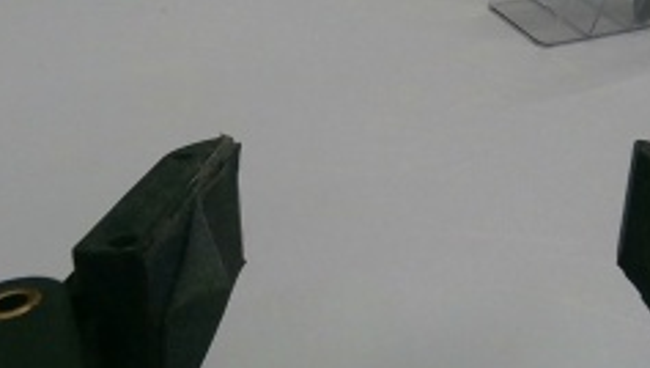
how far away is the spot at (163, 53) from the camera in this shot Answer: 31.0 cm
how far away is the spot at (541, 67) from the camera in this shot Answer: 34.5 cm
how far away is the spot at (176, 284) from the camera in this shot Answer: 7.8 cm
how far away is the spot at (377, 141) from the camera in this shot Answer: 27.6 cm
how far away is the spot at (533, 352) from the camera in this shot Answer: 20.2 cm
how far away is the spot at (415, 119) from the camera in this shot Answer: 29.3 cm
